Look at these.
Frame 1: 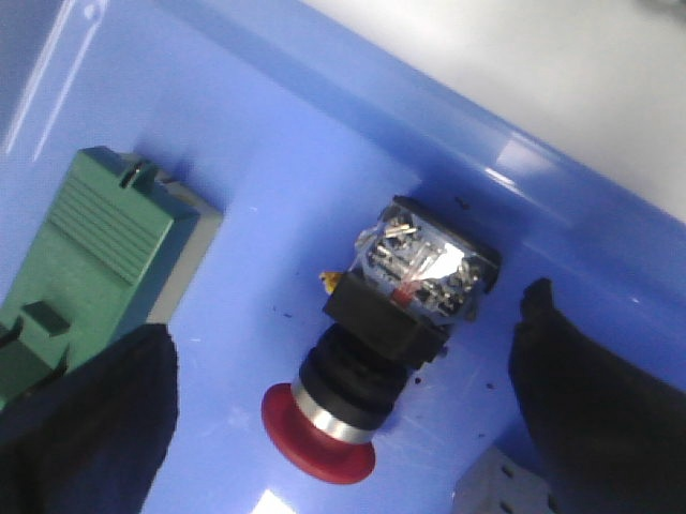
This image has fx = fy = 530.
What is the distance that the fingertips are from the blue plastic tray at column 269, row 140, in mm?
Roughly 84 mm.
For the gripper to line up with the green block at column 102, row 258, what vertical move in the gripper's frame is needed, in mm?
Go 12 mm up.
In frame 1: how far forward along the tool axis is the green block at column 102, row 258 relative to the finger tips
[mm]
45 mm.
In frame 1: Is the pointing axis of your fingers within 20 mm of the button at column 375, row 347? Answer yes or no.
Yes.
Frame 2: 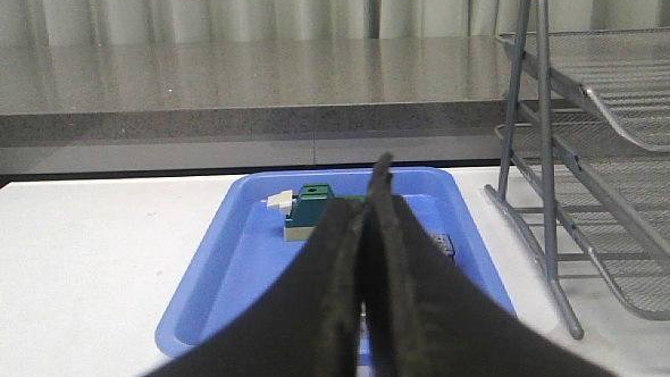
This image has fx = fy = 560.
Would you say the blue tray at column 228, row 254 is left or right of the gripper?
I'm going with left.
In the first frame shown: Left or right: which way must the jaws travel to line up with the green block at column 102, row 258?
Going by the photo, left.
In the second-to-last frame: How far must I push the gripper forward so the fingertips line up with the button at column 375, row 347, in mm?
About 18 mm, forward only.
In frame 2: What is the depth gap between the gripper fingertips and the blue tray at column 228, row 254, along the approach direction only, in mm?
Roughly 352 mm ahead of the tips.
